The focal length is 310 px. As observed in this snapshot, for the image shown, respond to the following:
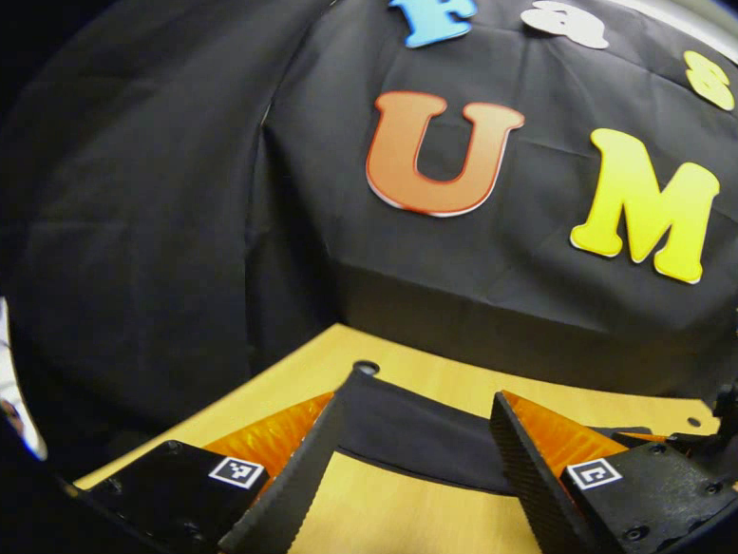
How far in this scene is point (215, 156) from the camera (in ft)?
1.677

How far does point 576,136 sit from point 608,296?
30.5cm

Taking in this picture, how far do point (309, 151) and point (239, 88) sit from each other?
0.815 feet

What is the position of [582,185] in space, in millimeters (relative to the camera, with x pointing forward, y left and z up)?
(361, -319, 163)

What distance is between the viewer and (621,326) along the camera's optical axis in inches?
14.42

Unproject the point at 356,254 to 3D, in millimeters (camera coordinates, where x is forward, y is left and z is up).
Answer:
(532, 22, 45)

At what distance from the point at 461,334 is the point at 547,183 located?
12.56 inches

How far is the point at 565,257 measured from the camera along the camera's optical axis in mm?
389

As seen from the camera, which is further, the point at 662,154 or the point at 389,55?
the point at 389,55

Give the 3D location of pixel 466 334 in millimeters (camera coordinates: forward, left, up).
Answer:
(490, -164, -111)

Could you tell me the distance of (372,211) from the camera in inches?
19.92

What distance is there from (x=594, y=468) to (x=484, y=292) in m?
0.420

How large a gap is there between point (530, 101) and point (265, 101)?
0.529m

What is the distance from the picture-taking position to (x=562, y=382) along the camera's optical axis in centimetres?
44.1

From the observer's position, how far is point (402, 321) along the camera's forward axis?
1.766 feet

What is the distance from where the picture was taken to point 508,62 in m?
0.382

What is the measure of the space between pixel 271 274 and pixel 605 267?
2.023 ft

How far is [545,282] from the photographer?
41.0 centimetres

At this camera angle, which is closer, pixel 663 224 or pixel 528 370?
pixel 663 224

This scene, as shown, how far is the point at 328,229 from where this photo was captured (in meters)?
0.543

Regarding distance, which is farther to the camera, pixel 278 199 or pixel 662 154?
pixel 278 199
